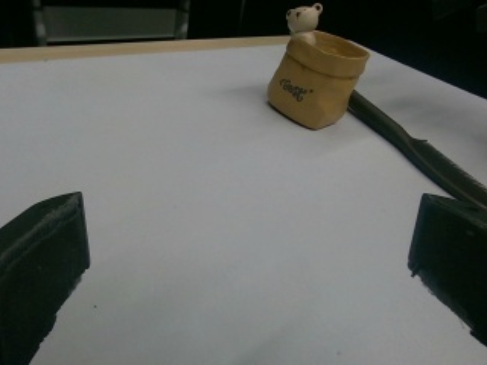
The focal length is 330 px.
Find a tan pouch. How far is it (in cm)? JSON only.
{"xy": [320, 69], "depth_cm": 30.3}
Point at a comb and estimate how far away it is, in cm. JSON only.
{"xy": [431, 161], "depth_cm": 31.8}
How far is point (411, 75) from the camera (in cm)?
56.0
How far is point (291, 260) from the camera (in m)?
0.204
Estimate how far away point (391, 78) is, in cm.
52.4
